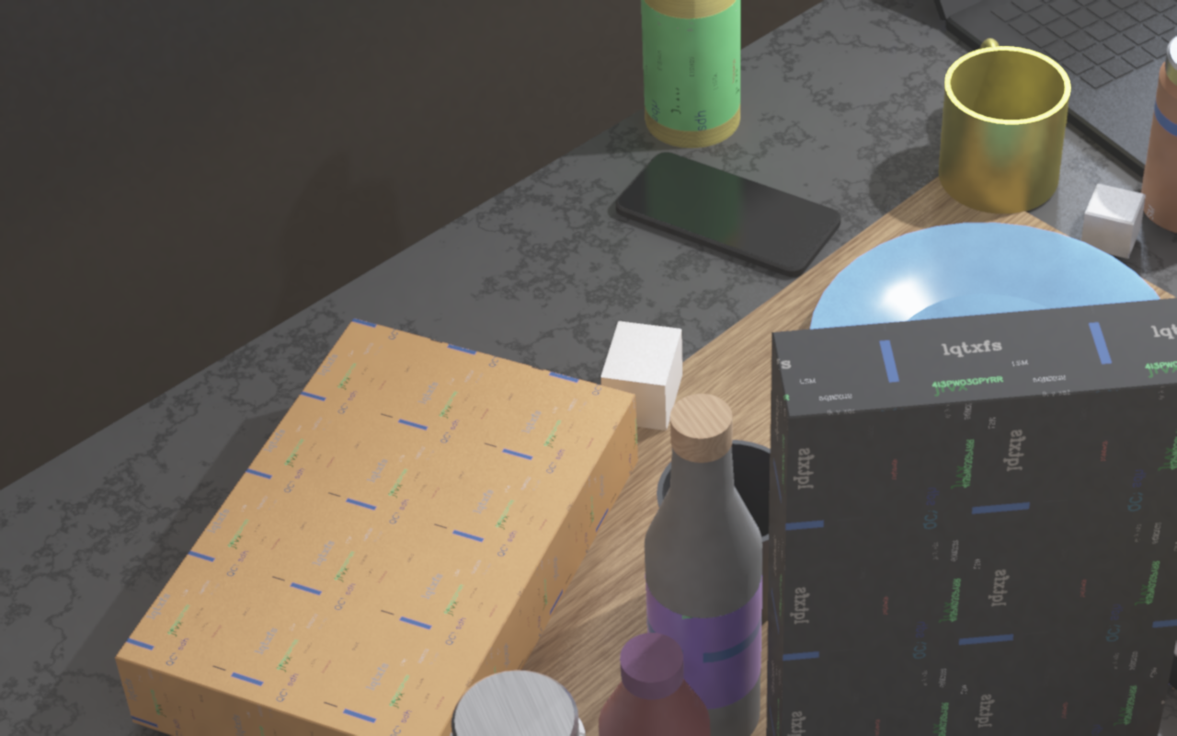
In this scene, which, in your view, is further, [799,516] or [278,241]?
[278,241]

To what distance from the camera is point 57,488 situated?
149.4 cm

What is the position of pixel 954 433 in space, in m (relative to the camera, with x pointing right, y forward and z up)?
(0.162, 1.093, -0.029)

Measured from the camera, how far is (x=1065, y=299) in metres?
1.560

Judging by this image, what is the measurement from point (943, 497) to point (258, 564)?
1.388ft

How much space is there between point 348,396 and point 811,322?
1.011 feet

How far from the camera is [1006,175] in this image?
160.8 cm

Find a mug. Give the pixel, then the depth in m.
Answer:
(998, 148), 1.594 m

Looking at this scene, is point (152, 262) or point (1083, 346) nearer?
point (1083, 346)

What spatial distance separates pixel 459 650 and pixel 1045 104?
0.597m

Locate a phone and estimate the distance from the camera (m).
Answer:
(728,213), 1.635 m

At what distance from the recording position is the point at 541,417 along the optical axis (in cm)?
143.5

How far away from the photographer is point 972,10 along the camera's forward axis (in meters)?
1.776

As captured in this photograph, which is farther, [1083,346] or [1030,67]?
[1030,67]

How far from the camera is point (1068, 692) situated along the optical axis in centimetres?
123.2

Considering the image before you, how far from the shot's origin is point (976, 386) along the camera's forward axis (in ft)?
3.564

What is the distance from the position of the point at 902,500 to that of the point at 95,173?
0.711 metres

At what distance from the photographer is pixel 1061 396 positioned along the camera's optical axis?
3.551ft

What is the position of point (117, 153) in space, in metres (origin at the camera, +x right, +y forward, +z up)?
(-0.311, 1.627, 0.142)
